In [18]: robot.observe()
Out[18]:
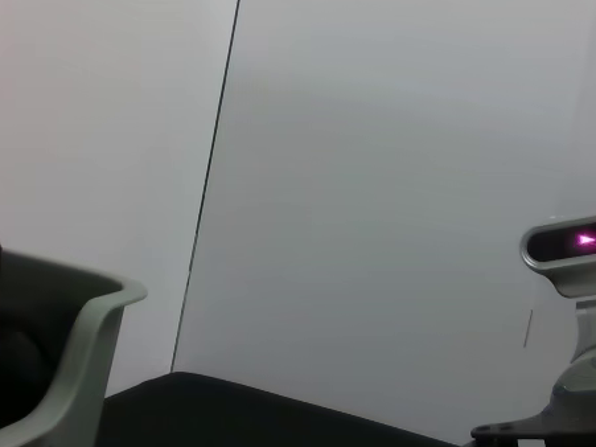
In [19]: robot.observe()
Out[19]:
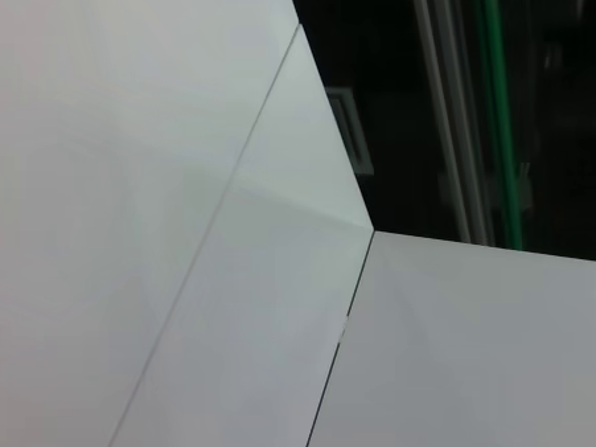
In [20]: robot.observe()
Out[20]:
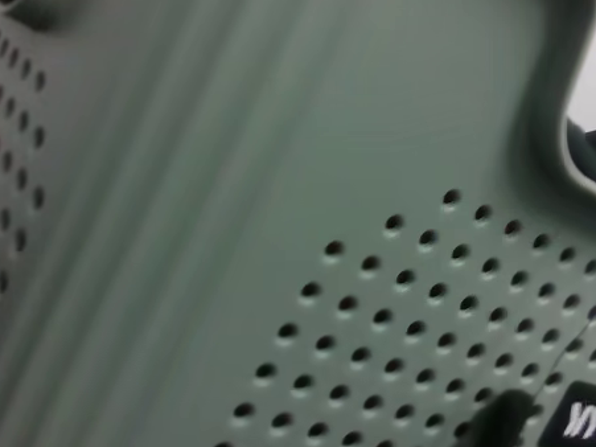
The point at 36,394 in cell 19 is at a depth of 52.9 centimetres.
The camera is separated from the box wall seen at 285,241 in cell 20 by 16.3 centimetres.
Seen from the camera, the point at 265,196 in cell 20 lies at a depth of 15.8 centimetres.
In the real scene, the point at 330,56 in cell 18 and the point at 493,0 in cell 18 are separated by 18.1 centimetres, point to point.
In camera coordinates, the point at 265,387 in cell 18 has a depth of 92.6 centimetres.
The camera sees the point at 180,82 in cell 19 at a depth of 63.8 centimetres.
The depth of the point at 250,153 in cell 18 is 91.1 centimetres.
